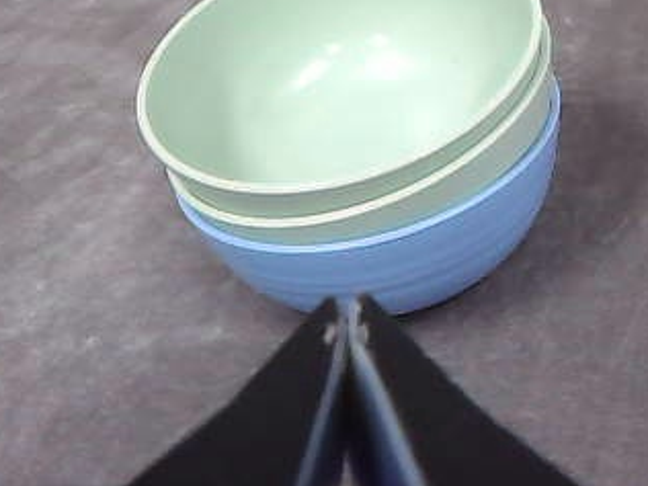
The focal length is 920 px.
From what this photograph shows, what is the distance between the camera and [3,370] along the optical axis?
1.169 ft

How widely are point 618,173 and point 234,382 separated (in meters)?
0.16

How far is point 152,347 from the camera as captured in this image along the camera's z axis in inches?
13.52

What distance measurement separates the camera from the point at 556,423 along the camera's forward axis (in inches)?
10.60

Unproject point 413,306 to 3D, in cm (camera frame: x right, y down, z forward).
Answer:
(2.8, 2.0, 29.7)

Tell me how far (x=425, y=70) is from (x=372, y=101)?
28mm

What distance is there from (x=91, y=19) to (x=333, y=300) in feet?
1.79

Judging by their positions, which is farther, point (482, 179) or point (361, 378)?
point (482, 179)

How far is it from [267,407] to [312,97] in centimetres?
29.7

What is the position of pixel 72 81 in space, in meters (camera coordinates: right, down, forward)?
(-0.151, -0.097, 0.552)

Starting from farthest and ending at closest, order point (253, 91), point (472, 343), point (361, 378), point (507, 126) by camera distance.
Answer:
point (253, 91) → point (472, 343) → point (507, 126) → point (361, 378)

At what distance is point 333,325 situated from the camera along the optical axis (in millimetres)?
120

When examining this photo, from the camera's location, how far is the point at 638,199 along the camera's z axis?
13.10 inches

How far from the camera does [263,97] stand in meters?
0.38

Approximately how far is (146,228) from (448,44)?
0.15m

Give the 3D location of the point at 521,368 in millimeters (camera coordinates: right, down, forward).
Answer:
(61, 38, 288)

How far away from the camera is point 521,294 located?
31.2cm

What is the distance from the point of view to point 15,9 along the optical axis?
0.68m

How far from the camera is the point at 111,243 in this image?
1.328 feet

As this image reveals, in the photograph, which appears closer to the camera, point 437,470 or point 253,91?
point 437,470

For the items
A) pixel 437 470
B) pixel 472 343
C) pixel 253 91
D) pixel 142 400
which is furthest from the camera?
pixel 253 91

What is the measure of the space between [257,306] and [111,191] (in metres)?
0.13

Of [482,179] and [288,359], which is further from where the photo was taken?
[482,179]
